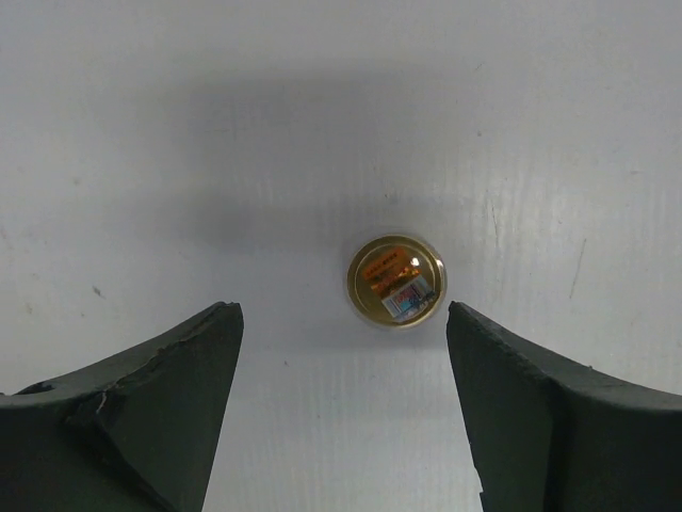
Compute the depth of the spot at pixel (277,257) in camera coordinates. About 17.3cm
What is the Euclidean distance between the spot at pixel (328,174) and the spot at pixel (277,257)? About 4.0cm
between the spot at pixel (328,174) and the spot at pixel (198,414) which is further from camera The spot at pixel (328,174)
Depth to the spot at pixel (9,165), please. About 17.7cm
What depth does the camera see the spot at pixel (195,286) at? About 17.9cm
